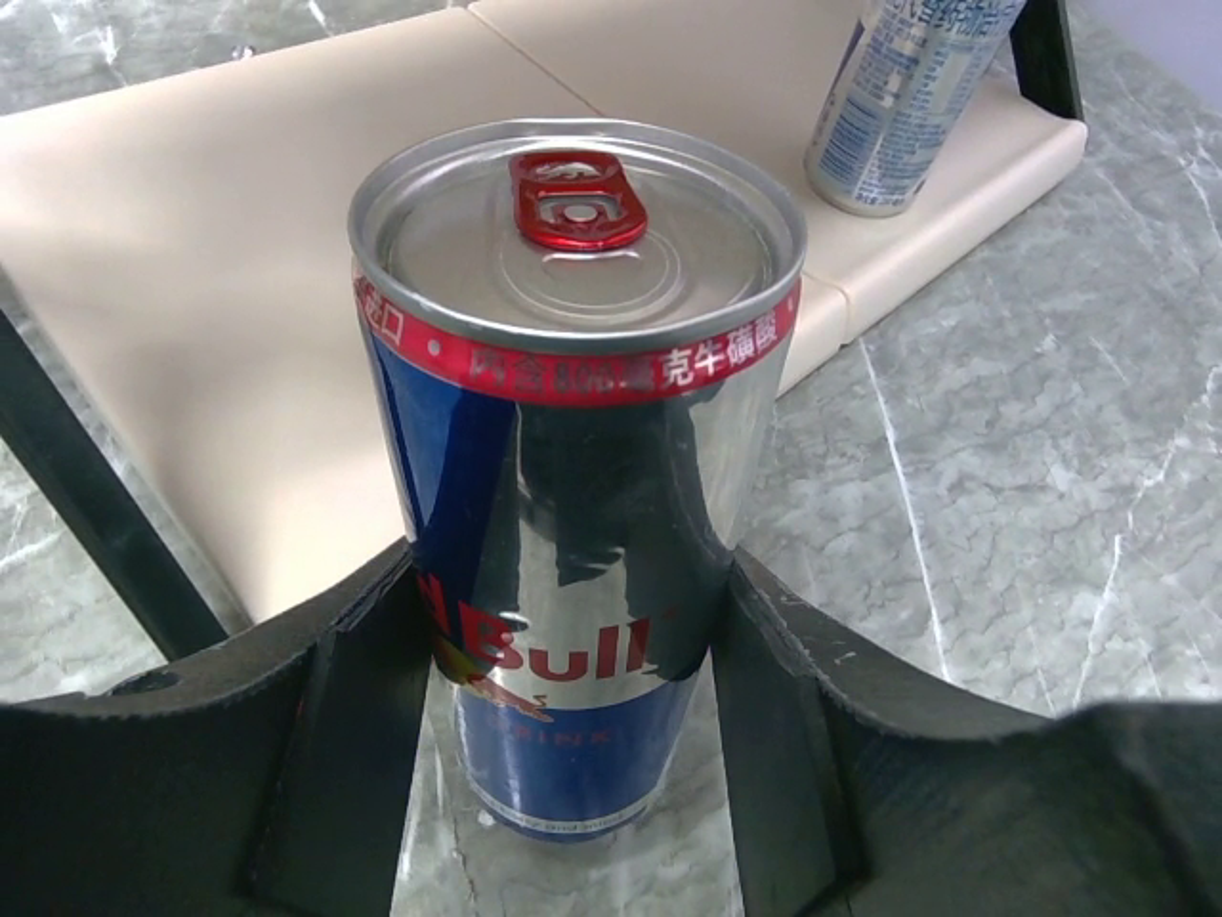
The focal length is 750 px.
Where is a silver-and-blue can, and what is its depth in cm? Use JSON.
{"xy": [919, 56], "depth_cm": 27.0}
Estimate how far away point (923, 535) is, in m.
0.262
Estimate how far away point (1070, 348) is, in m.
0.334
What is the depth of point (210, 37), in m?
0.359
